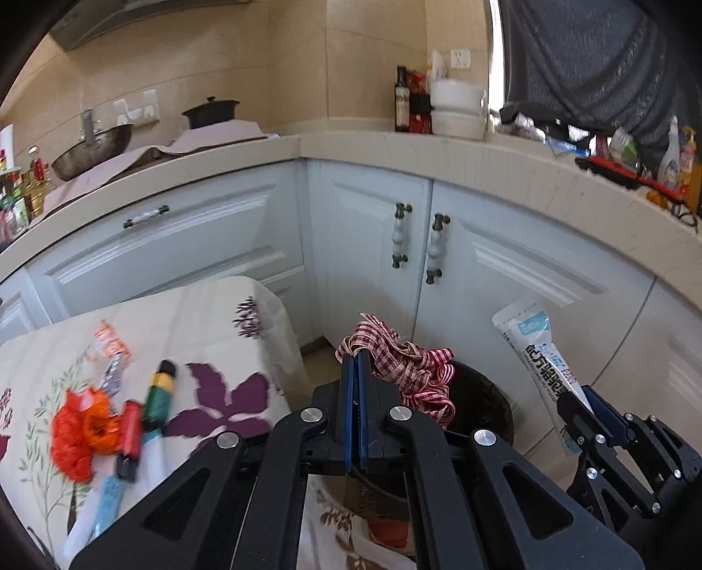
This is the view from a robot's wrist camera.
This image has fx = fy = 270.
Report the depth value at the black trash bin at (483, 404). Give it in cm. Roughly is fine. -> roughly 40 centimeters
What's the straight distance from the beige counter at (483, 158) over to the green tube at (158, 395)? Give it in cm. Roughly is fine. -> roughly 41 centimeters
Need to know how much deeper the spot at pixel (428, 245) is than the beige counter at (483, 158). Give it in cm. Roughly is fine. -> roughly 16 centimeters
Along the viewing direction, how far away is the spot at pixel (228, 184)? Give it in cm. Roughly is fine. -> roughly 55 centimeters
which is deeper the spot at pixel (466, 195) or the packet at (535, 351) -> the spot at pixel (466, 195)
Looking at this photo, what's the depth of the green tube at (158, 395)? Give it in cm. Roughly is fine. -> roughly 17 centimeters
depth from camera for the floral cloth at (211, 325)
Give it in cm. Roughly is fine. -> roughly 27 centimeters
